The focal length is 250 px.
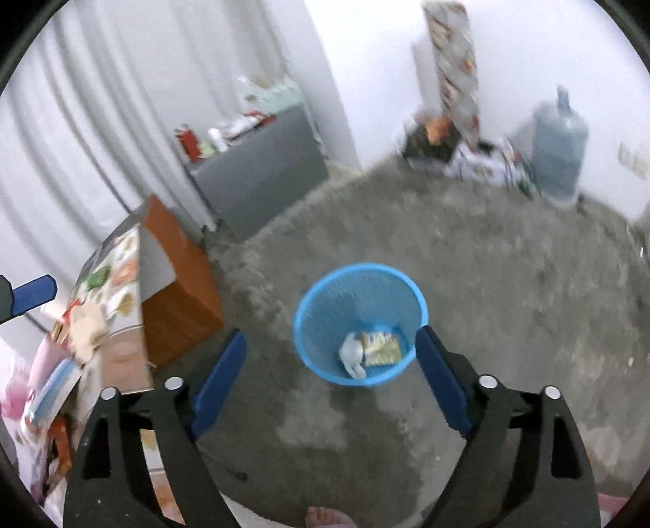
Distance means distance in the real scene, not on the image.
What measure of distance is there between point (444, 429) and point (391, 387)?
0.19 meters

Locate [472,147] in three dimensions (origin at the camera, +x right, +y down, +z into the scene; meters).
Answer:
(0.635, -0.533, 0.922)

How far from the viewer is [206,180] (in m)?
0.81

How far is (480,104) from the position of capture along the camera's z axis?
86.9 centimetres

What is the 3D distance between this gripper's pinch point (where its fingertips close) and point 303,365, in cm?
60.7

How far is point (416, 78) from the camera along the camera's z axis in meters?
1.02

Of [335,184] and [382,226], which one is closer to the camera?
[382,226]

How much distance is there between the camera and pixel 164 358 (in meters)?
0.69

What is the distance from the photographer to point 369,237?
3.047ft

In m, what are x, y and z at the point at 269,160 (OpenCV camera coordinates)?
(-0.260, -0.429, 0.943)

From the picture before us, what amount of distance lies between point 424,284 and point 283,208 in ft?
2.34

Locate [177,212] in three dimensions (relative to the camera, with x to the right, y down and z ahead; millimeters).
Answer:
(-736, -250, 1008)

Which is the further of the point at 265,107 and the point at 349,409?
the point at 265,107

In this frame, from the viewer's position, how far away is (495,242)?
782 millimetres

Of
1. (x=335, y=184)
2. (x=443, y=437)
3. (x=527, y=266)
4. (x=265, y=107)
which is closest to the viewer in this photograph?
(x=443, y=437)

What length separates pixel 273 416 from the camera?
1.935 feet

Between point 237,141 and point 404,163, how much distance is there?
32.87 inches

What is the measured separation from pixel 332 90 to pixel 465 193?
2.388ft

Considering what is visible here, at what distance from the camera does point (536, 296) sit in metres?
0.61

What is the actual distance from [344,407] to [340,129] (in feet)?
3.55

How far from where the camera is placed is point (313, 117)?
3.445 ft

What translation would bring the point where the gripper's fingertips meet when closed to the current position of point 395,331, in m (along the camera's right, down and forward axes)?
(0.163, 0.138, 0.501)

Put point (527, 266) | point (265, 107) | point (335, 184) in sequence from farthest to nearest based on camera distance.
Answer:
point (335, 184)
point (265, 107)
point (527, 266)

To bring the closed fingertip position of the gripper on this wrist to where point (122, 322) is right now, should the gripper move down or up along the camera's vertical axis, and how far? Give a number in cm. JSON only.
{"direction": "down", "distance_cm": 4.6}

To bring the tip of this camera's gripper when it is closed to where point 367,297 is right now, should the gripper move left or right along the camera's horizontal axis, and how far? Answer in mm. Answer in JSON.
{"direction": "right", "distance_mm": 80}
